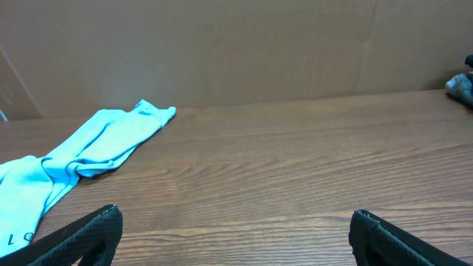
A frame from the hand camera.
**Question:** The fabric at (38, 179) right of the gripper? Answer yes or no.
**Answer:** no

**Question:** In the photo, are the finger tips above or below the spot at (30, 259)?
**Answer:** above

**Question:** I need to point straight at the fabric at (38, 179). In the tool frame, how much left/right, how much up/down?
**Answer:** 29.5 cm to the left, 14.5 cm down

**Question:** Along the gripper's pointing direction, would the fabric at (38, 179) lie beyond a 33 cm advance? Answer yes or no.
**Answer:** no

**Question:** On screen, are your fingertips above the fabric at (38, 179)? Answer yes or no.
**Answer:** no

